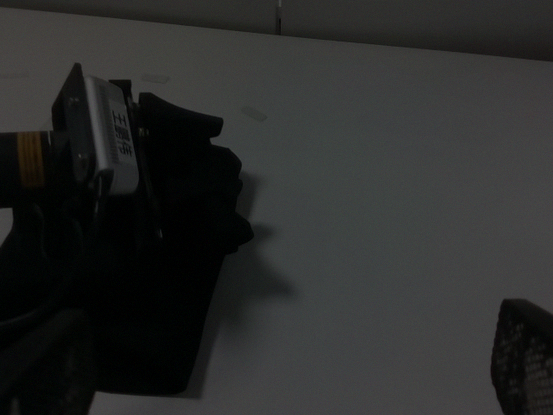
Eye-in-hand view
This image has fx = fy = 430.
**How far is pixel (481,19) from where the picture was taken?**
0.548 metres

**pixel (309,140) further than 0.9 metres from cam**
no

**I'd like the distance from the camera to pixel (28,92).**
0.480 metres

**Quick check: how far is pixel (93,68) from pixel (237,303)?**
0.362 metres

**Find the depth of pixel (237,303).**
0.302 metres

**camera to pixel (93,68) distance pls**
0.516 metres

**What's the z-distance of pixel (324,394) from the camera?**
0.260 metres

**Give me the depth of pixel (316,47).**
0.572 metres

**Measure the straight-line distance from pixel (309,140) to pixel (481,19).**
0.300 metres

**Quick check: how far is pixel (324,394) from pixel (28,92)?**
0.438 metres

